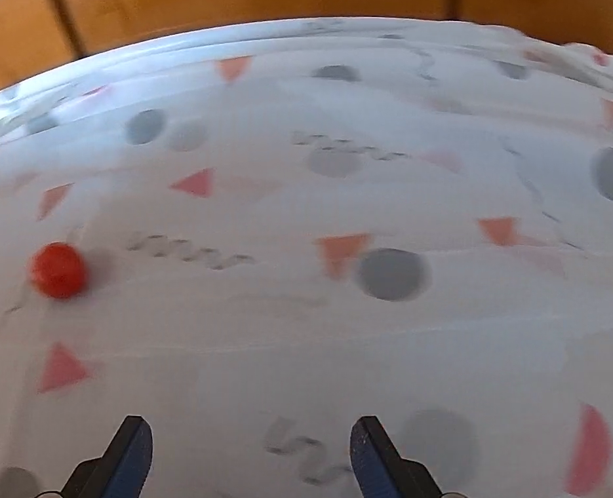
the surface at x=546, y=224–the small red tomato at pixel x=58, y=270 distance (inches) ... 9.9
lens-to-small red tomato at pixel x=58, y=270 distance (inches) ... 6.4
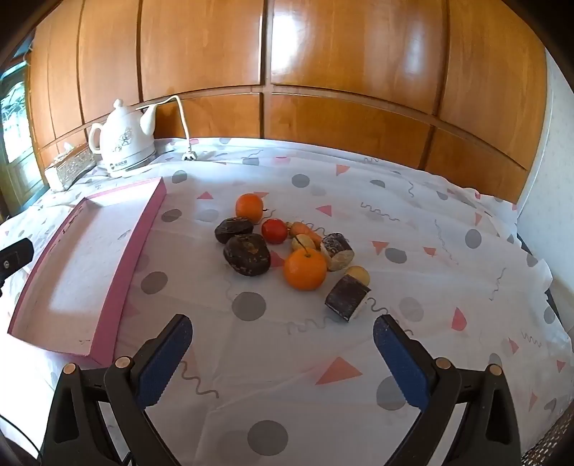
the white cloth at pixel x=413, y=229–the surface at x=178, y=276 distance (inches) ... 12.9
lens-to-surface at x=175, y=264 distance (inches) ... 8.7
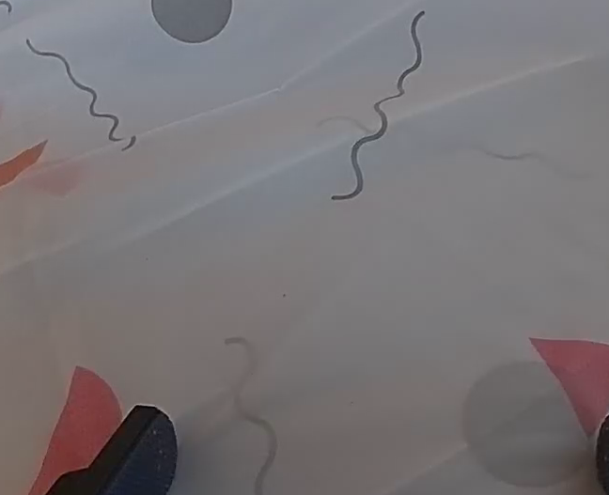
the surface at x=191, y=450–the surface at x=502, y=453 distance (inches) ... 2.6
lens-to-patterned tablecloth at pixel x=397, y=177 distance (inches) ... 6.4
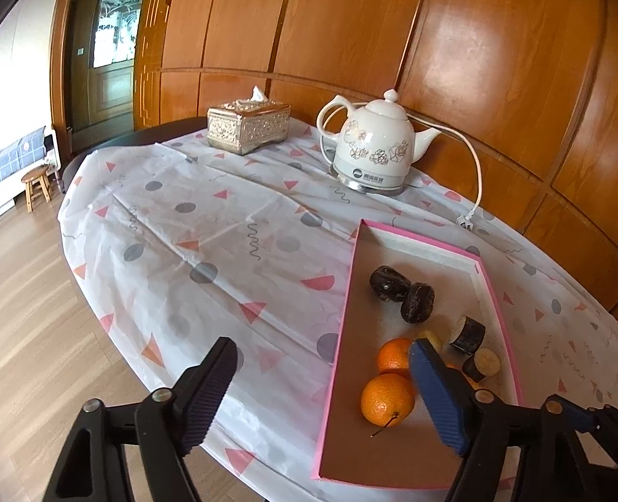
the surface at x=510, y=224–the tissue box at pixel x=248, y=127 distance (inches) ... 23.7
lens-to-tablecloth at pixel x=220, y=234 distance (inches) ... 12.6
